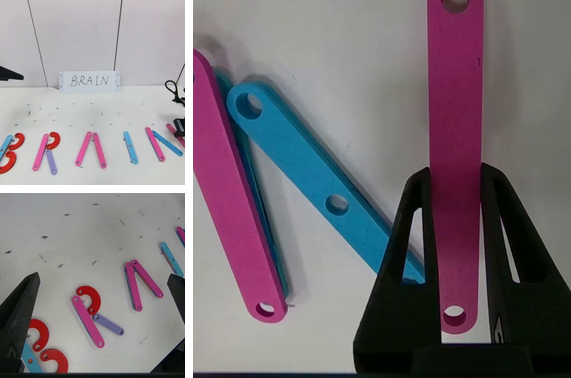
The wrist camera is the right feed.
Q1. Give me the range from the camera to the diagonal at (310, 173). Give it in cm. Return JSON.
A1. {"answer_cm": 14.3}

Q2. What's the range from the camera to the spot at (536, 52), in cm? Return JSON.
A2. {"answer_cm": 11.3}

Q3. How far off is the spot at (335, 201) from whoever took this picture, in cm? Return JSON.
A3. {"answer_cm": 15.1}

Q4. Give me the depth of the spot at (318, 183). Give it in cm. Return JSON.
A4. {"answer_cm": 14.4}

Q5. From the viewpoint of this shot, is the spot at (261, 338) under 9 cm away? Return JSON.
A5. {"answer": false}

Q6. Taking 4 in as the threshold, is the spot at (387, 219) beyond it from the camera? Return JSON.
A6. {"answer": true}

